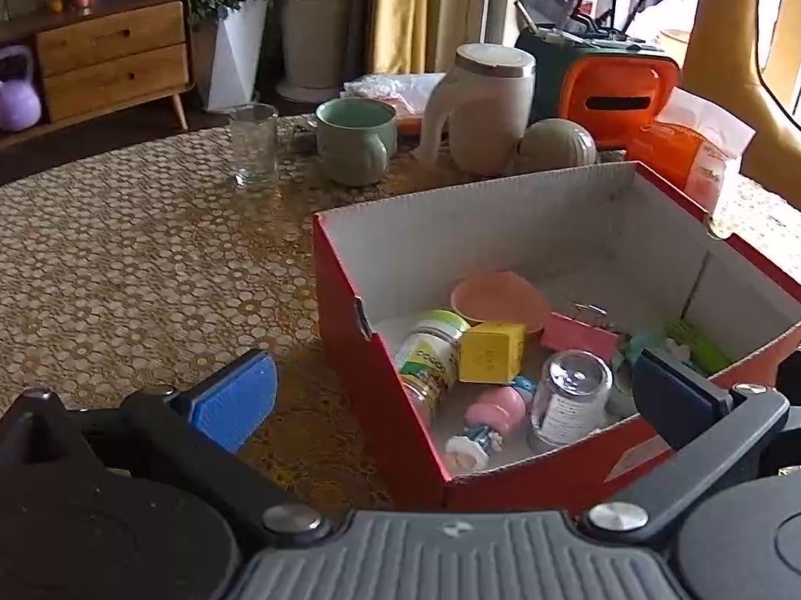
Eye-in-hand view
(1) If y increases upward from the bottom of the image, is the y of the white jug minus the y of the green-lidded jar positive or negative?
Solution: positive
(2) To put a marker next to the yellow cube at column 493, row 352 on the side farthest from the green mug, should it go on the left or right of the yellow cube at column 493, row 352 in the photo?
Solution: right
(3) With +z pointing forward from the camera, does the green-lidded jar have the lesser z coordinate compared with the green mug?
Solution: yes
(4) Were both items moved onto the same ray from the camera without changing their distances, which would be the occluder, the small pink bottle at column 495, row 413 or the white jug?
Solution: the small pink bottle
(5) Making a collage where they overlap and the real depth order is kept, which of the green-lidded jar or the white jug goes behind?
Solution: the white jug
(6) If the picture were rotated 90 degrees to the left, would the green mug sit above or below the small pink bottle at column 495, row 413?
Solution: below
